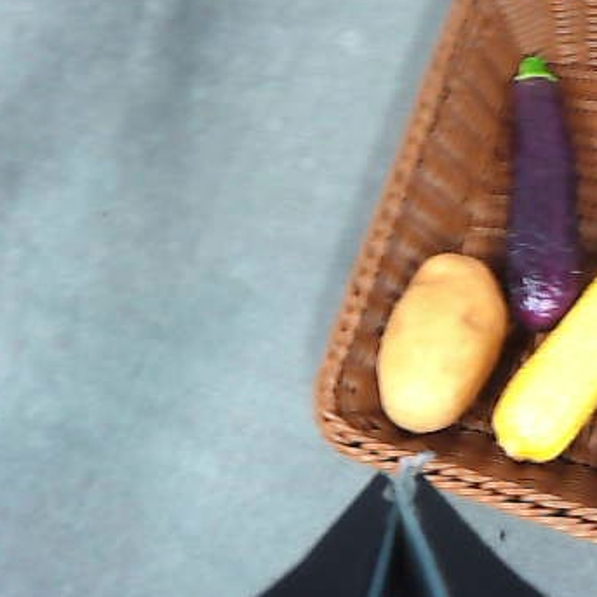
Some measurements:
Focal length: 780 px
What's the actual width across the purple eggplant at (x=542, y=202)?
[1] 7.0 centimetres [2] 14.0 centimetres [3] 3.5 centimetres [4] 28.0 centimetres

3

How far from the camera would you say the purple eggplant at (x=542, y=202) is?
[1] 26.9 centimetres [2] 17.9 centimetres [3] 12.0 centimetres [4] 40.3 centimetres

4

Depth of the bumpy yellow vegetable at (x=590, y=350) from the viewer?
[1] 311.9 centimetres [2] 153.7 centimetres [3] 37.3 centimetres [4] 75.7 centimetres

3

